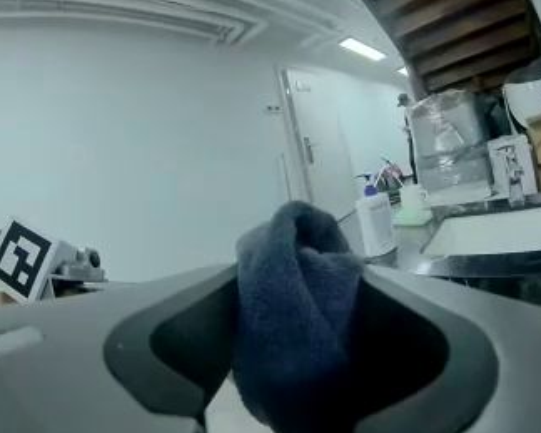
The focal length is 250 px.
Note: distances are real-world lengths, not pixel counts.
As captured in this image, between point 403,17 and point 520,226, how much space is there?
2143 millimetres

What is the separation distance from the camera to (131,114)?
5.783ft

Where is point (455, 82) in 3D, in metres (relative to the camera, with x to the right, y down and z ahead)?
(1.945, -1.303, 1.961)

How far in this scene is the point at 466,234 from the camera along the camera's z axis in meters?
0.544

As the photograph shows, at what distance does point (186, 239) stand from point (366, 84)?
3.793m

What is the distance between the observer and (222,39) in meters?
2.128

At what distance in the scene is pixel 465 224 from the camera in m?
0.605

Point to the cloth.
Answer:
[298, 290]

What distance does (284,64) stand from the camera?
8.787 feet

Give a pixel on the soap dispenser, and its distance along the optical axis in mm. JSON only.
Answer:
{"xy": [376, 223], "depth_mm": 572}

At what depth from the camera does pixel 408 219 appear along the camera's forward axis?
2.448ft

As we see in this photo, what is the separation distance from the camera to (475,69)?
1729 millimetres

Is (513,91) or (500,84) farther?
(500,84)

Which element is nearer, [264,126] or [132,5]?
[132,5]

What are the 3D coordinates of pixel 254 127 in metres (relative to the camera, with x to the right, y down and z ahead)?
(-0.175, -0.880, 2.445)

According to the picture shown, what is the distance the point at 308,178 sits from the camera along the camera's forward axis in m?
2.831

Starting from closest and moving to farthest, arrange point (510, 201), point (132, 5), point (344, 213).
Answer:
point (510, 201) < point (132, 5) < point (344, 213)

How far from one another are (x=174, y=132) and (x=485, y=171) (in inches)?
93.08

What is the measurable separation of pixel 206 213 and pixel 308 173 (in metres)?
1.263
